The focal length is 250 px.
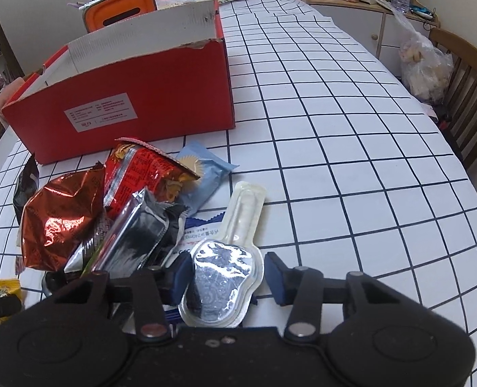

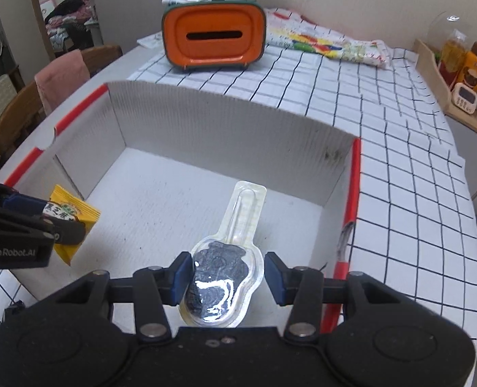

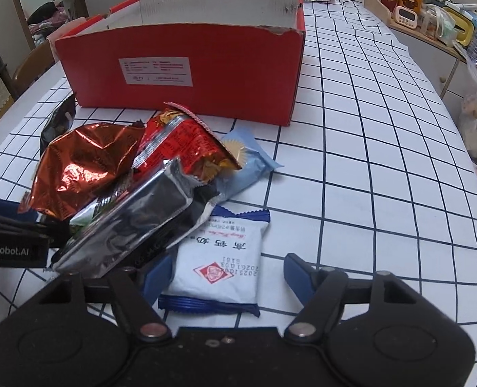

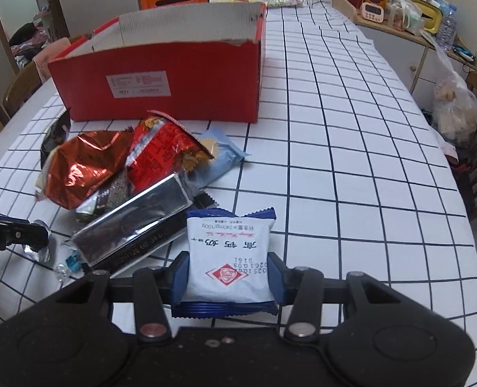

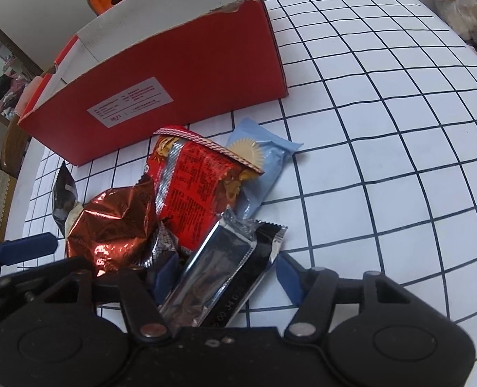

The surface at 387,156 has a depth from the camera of 7 inches.
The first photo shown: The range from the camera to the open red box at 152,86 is 8 inches.
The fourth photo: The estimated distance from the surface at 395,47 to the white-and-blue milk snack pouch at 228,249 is 35 inches.
